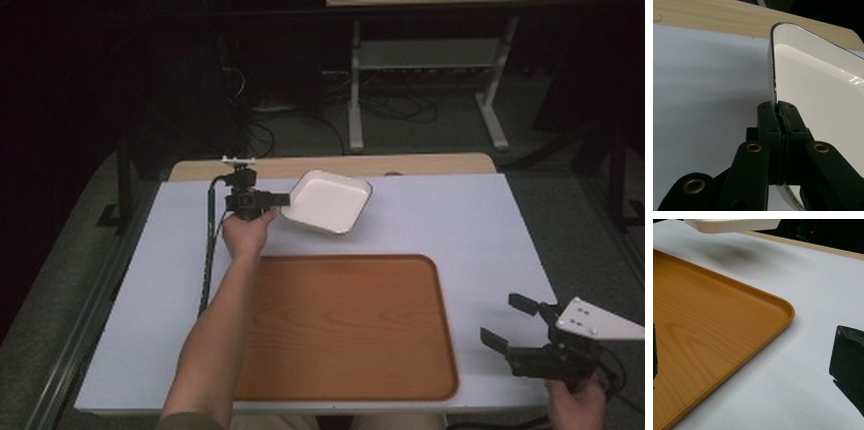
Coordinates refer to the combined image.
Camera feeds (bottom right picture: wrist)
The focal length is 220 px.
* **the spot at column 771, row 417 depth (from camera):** 0.187 m
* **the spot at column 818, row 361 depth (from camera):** 0.238 m
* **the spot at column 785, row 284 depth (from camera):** 0.360 m
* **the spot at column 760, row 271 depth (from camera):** 0.394 m
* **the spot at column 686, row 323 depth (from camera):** 0.263 m
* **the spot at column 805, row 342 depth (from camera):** 0.259 m
